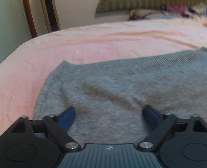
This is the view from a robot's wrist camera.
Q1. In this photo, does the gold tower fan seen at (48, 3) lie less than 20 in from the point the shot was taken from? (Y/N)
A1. N.

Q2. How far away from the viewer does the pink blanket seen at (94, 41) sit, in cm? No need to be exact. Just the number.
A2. 38

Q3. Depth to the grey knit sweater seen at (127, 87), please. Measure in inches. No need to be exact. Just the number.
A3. 7

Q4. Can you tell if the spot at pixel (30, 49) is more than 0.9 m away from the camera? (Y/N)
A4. N.

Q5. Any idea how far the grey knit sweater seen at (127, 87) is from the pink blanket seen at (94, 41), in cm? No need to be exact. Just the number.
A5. 24

